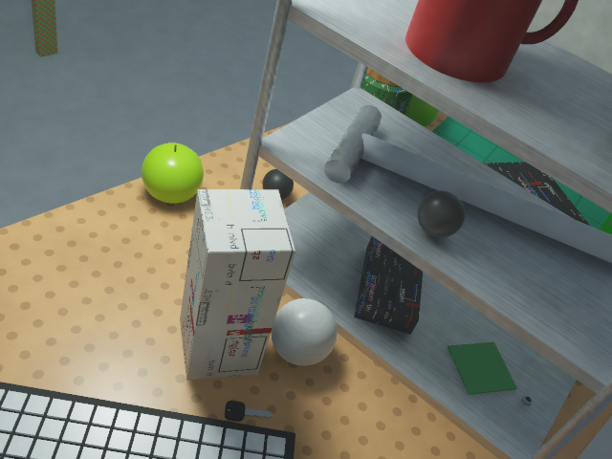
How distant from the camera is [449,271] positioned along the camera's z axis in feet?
1.848

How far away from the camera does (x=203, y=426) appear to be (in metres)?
0.569

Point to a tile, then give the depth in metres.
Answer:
[481,367], 0.682 metres

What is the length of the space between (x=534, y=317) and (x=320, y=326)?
194mm

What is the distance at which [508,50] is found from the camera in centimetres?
49.1

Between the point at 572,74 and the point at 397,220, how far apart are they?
0.647 ft

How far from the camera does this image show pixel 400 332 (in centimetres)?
69.5

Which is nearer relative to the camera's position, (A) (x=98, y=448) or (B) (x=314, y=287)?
(A) (x=98, y=448)

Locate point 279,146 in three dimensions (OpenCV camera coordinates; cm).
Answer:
(-2.6, -8.2, 63.4)

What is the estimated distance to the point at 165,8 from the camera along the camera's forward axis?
2.622m

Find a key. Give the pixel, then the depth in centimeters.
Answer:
[242, 411], 59.9 centimeters

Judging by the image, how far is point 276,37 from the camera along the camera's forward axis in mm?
545

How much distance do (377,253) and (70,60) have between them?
1846 millimetres

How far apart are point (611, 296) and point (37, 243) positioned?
581 millimetres

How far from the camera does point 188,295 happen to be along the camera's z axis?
59.0cm

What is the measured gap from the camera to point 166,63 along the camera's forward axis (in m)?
2.340

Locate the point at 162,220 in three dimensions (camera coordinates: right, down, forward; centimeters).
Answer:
(-16.9, -1.1, 75.1)

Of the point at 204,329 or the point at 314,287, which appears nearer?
the point at 204,329

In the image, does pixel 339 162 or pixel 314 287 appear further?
pixel 314 287
